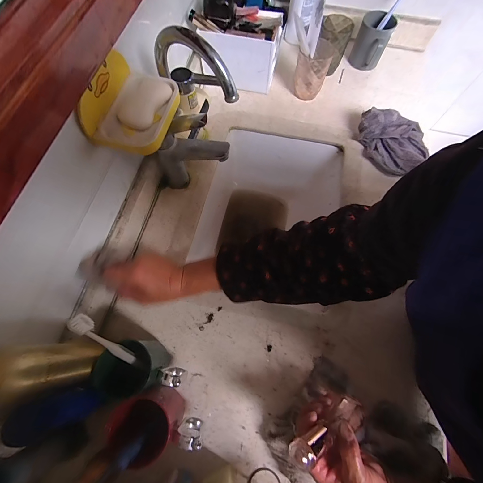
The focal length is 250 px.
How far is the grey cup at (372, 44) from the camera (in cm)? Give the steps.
Opposite edges: (385, 11), (356, 69)
Physical size ≈ 16.8 cm
Size in the image = √((385 - 356)² + (69 - 11)²) = 65 px
Distance = focal length × physical size / size in the image = 250 × 16.8 / 65 = 64.6 cm
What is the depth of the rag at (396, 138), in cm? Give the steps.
Opposite edges: (356, 140), (423, 140)
Physical size ≈ 14.6 cm
Size in the image = 423 - 356 = 67 px
Distance = focal length × physical size / size in the image = 250 × 14.6 / 67 = 54.5 cm
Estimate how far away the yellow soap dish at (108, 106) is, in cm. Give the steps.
Opposite edges: (85, 89), (166, 134)
Physical size ≈ 13.2 cm
Size in the image = √((166 - 85)² + (134 - 89)²) = 93 px
Distance = focal length × physical size / size in the image = 250 × 13.2 / 93 = 35.5 cm
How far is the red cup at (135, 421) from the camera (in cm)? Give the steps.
Opposite edges: (172, 388), (111, 452)
Physical size ≈ 12.3 cm
Size in the image = √((172 - 111)² + (452 - 388)²) = 88 px
Distance = focal length × physical size / size in the image = 250 × 12.3 / 88 = 34.9 cm
